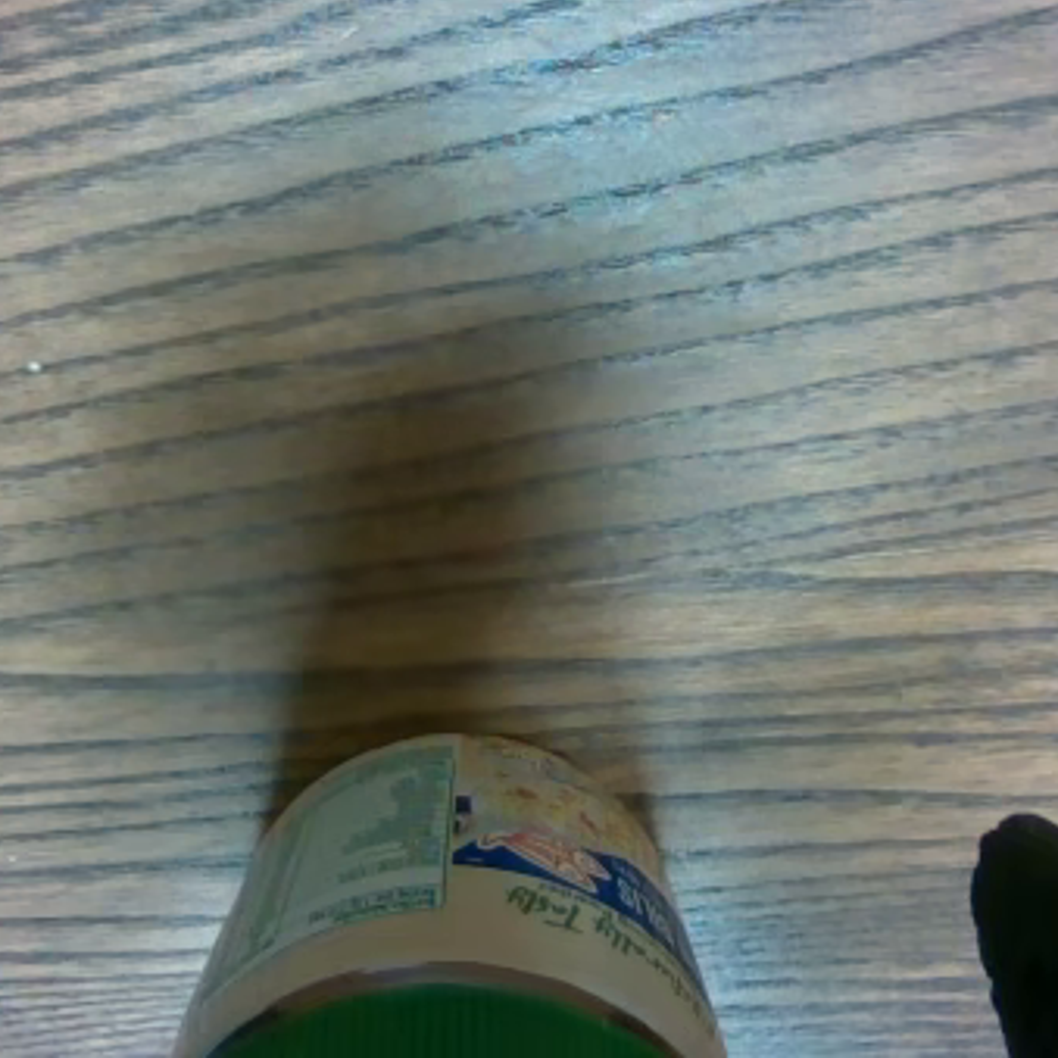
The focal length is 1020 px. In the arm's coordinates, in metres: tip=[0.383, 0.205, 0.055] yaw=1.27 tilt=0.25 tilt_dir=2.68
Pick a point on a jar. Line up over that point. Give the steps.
Jar: at (457, 922)
Where the gripper would land: (478, 652)
Error right in the image ≈ -0.003 m
Error up in the image ≈ -0.016 m
Image right, in the arm's axes = (cos(yaw), sin(yaw)) = (cos(1.27), sin(1.27)) = (0.296, 0.955)
Image up, in the arm's axes = (-sin(yaw), cos(yaw)) = (-0.955, 0.296)
Move = error right × image right + error up × image up = -0.003 × (0.296, 0.955) + (-0.016) × (-0.955, 0.296) = (0.014, -0.008) m
Goal = tip + move = (0.383, 0.205) + (0.014, -0.008) = (0.397, 0.197) m
Distance to move = √(0.014² + (-0.008)²) = 0.016 m
Lined up already (within 0.02 m)? 0.016 < 0.02, so yes
